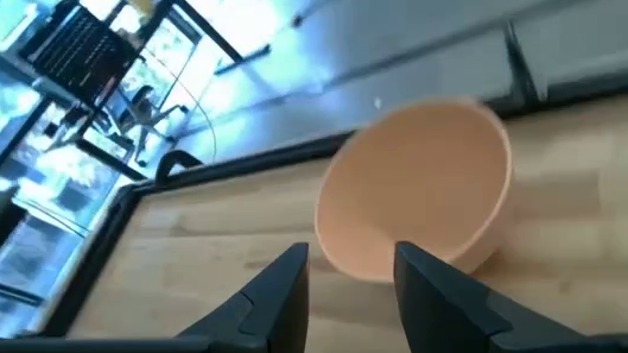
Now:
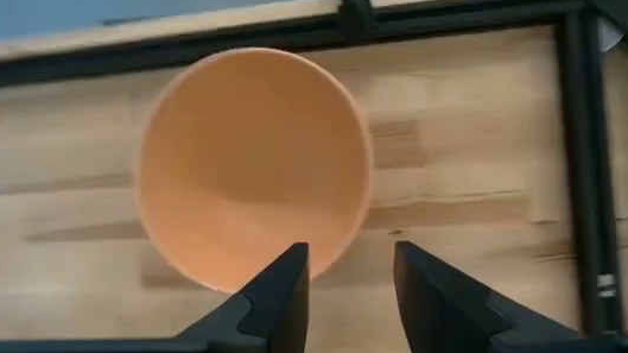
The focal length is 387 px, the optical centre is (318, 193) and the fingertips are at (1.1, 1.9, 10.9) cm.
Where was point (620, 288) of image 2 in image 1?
out of view
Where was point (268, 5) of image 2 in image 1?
[457, 96]
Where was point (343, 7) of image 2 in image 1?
[513, 83]
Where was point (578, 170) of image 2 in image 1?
out of view
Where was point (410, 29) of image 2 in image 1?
[587, 92]
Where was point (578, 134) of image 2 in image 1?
out of view
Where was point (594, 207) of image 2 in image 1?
out of view
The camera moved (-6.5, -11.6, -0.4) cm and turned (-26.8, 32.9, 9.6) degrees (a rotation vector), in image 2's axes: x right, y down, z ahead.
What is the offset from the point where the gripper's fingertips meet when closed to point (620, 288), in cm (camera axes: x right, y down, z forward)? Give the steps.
Same point in image 1: out of view, so can't triangulate
Depth by eye ~ 26.0 cm
Right of the camera ~ 20.5 cm
Down from the camera ~ 6.4 cm
From the fingertips = (right, down, depth) - fingertips = (20.5, 6.4, 26.0) - (1.1, 1.9, 10.9) = (19.4, 4.5, 15.1) cm
Between the fingers? no
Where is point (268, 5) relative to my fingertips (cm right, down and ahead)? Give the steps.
Same point in image 1: (457, 96)
Lens distortion: small
Corrected for the turn = (457, 96) rotated by (26.8, -32.9, -9.6) degrees = (188, -148)
Shift in y = -148 - 5 = -153 px
Pixels from centre = -148 - 193 = -341 px
Depth = (focal length * move down - pixels from centre * move ahead) / shift = (387 * (-11.6) - (-341) * (-0.4)) / (-153) = (-4489.2 - 136.4) / (-153) = -4625.6 / (-153) = 30.2 cm
Right of the camera = (x - centre x) * depth / focal length = (268 - 318) * 30.2 / 387 = -3.9 cm
Down from the camera = (y - centre y) * depth / focal length = (5 - 193) * 30.2 / 387 = -14.7 cm
From the fingertips = (right, down, depth) - fingertips = (-3.9, -14.7, 30.2) - (1.1, 1.9, 10.9) = (-5.0, -16.6, 19.3) cm
Between the fingers? no
